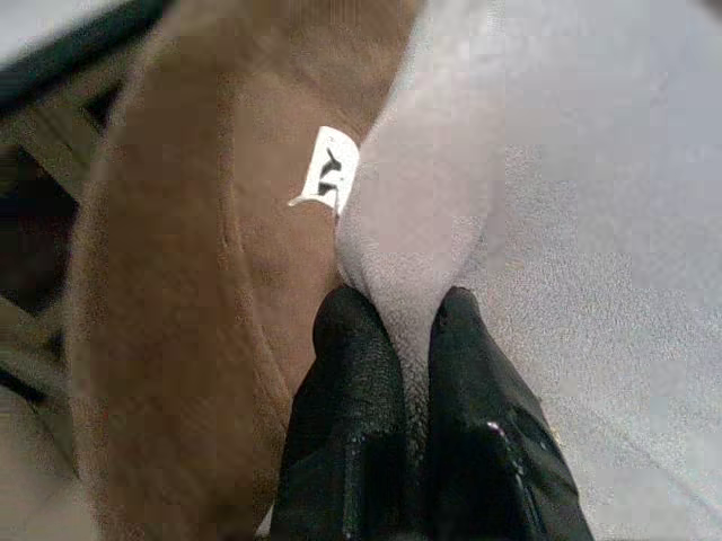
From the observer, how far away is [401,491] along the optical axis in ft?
0.210

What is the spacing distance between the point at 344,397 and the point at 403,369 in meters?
0.012

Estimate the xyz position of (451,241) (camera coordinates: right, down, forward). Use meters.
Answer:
(0.016, -0.005, 0.084)

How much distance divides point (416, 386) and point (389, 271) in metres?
0.019

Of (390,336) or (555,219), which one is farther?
(555,219)

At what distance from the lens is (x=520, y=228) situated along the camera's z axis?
107mm

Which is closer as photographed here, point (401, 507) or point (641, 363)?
point (401, 507)

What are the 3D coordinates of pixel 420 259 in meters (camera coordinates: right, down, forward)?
(0.010, -0.002, 0.079)

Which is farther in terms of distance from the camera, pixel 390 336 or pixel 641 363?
pixel 641 363

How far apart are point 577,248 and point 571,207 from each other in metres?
0.010

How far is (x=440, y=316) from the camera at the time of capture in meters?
0.073

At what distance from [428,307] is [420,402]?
0.049ft

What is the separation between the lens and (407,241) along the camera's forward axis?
0.264 feet

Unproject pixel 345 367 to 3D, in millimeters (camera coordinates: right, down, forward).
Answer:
(-2, 14, 66)

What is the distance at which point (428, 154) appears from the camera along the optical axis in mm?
93

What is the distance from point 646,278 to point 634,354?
0.019 m

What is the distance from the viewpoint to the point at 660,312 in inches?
4.22

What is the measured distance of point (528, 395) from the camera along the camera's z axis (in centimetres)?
6.6

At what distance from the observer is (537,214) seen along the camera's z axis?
0.108 meters

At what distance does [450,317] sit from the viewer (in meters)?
0.072

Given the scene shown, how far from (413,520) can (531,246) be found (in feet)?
0.217
